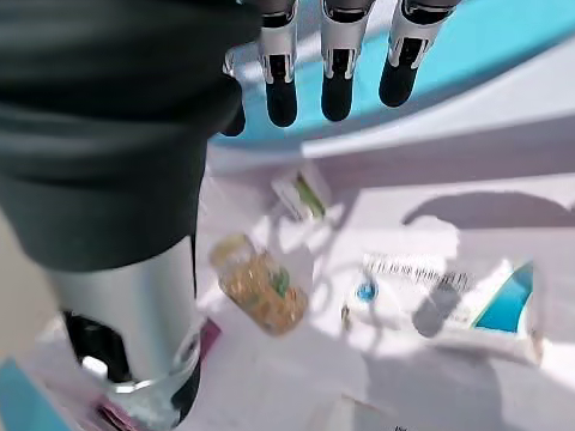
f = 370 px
Assess if the surface at (12, 47) is at a larger distance from the camera than the surface at (491, 303).
Answer: No
Assess if the surface at (36, 53) is at a larger distance from the camera than the surface at (150, 308).
Answer: No
Assess if the surface at (16, 163) is at a larger distance from the camera than the surface at (300, 168).
Answer: No
How far off is the surface at (36, 53) from the surface at (491, 303)? [inches] Leave out the unit.
Answer: 9.7
Distance of the surface at (174, 334) from the lens? [inches] Leave out the unit.
Answer: 3.0
Find the distance between the surface at (150, 308) and the surface at (174, 334). [inches] Leave out the unit.
Answer: 0.4
